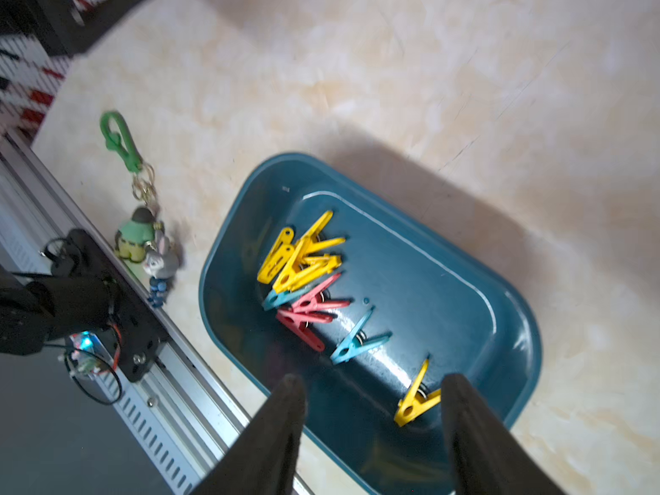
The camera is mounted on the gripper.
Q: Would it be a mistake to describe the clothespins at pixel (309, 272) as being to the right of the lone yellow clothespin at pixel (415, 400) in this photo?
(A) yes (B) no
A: (A) yes
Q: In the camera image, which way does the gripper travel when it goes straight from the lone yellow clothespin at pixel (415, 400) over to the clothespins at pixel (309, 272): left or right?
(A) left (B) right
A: (A) left
